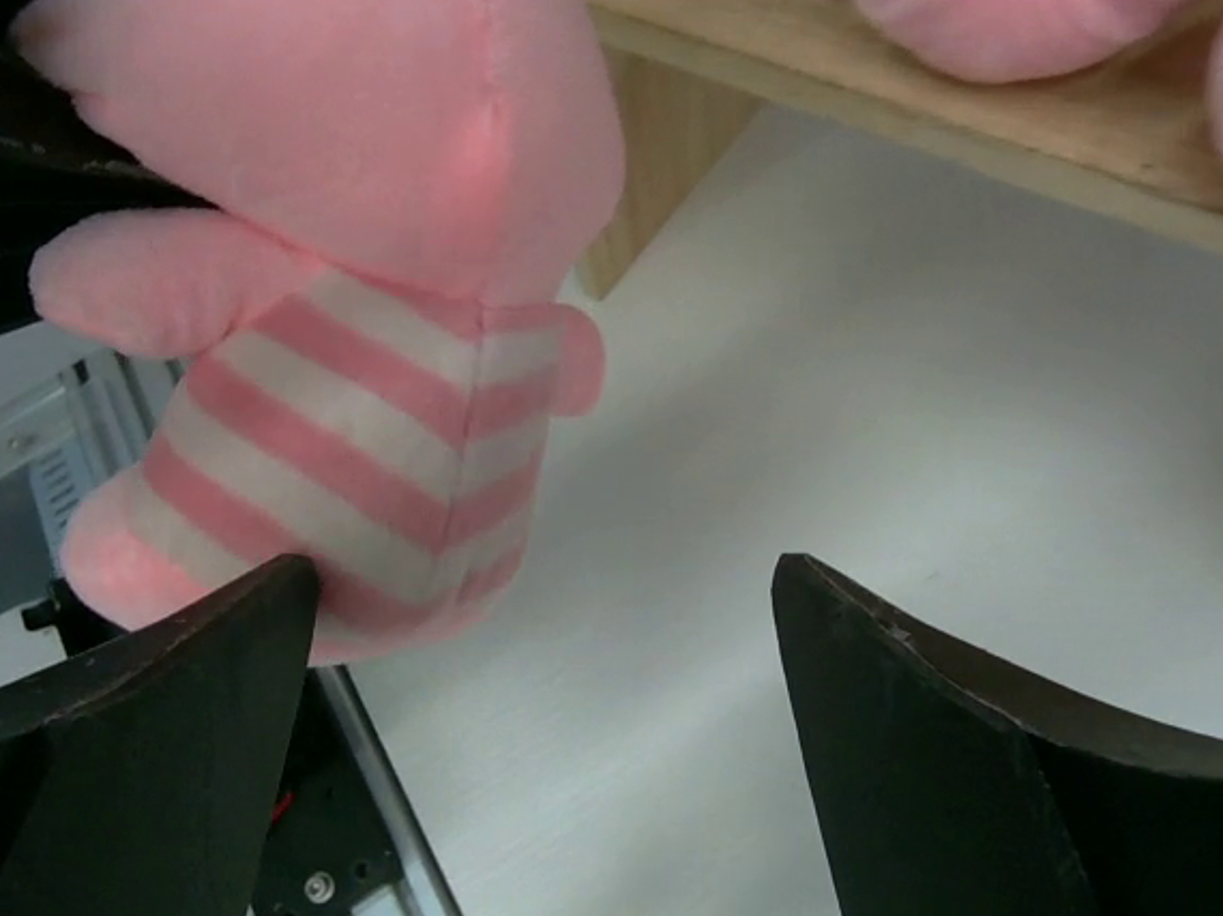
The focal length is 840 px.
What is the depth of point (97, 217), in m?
0.151
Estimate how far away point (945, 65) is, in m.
0.257
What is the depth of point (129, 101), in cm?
13.0
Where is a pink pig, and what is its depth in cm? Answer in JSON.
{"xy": [389, 108], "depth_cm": 13.6}
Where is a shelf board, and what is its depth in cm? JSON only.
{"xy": [743, 11], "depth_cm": 30.1}
